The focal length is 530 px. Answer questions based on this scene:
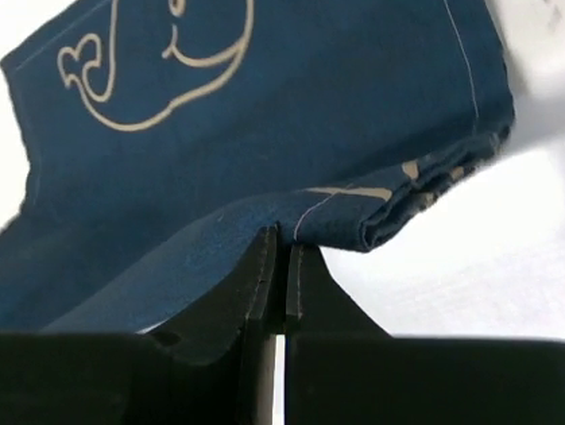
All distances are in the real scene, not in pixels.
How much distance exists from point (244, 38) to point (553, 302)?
23.9cm

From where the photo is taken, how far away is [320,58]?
308 millimetres

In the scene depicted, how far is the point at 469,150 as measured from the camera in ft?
0.804

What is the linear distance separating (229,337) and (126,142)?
38.3 cm

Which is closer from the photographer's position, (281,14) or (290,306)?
(290,306)

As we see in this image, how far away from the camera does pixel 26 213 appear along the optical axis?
55.0 cm

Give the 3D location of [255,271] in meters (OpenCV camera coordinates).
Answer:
(-0.005, 0.012, 0.110)

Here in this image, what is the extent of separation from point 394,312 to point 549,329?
0.282 feet

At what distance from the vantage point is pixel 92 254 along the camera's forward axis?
45.7 centimetres

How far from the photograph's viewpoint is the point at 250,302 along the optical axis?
94 millimetres

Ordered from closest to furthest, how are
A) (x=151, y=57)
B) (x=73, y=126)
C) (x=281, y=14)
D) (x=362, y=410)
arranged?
1. (x=362, y=410)
2. (x=281, y=14)
3. (x=151, y=57)
4. (x=73, y=126)

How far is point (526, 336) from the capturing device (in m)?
0.270

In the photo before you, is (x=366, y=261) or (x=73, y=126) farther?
(x=73, y=126)

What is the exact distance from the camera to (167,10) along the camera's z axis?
1.247 ft

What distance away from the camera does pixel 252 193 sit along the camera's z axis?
35.2 cm

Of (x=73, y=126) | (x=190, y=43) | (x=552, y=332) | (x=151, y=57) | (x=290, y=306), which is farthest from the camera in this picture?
(x=73, y=126)

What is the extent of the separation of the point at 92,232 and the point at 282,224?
35.9 cm

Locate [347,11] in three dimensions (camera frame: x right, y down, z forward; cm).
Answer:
(3.7, -11.5, 29.3)

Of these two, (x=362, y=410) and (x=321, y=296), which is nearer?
(x=362, y=410)

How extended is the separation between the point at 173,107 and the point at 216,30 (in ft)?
0.228

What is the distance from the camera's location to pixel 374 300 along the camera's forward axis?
1.060ft

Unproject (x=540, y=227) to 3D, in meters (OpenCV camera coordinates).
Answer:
(0.127, 0.007, 0.256)

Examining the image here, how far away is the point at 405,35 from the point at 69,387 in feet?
0.902
